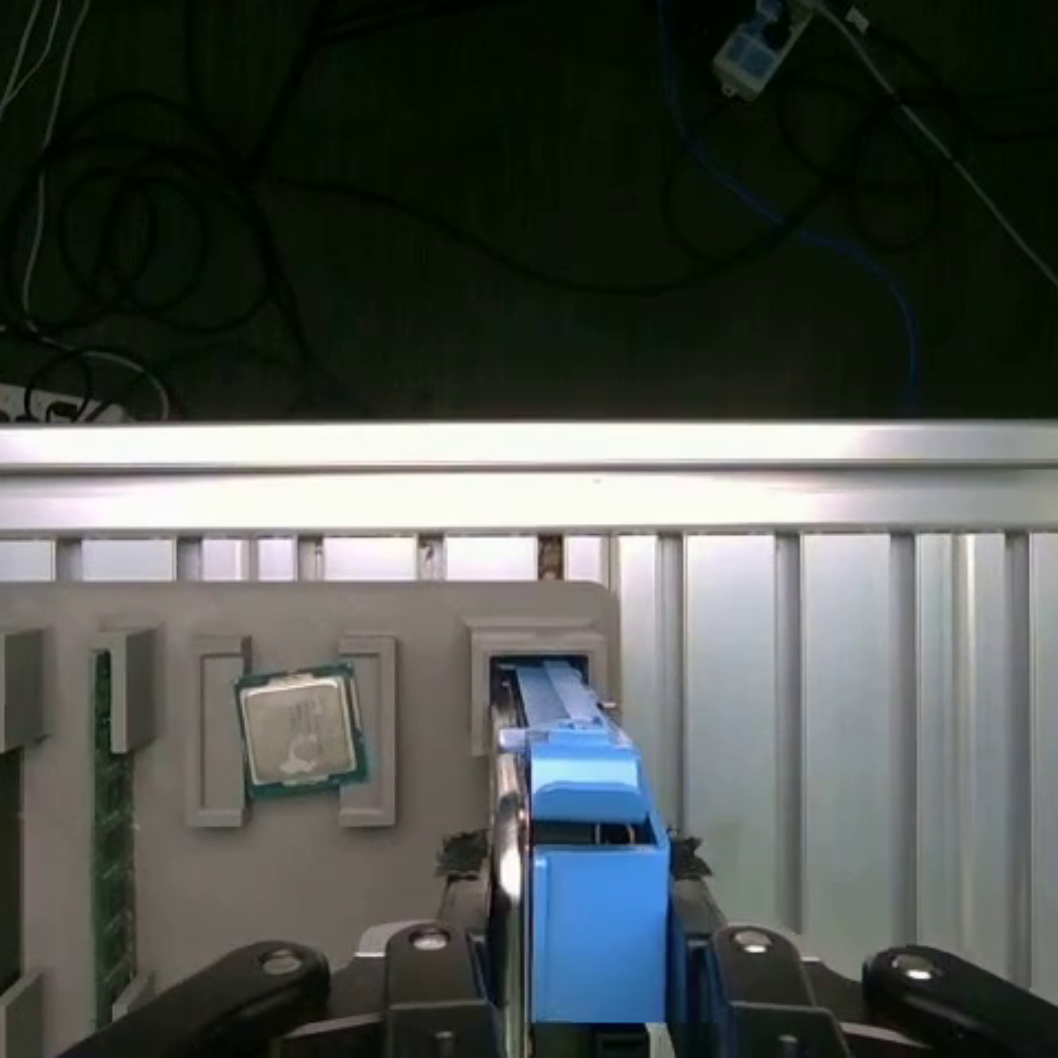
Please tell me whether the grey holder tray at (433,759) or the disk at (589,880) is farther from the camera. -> The grey holder tray.
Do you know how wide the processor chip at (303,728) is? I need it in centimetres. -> 3.5cm.
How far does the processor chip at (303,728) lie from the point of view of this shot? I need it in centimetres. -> 26.7cm.
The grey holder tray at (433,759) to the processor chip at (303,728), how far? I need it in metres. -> 0.043m.
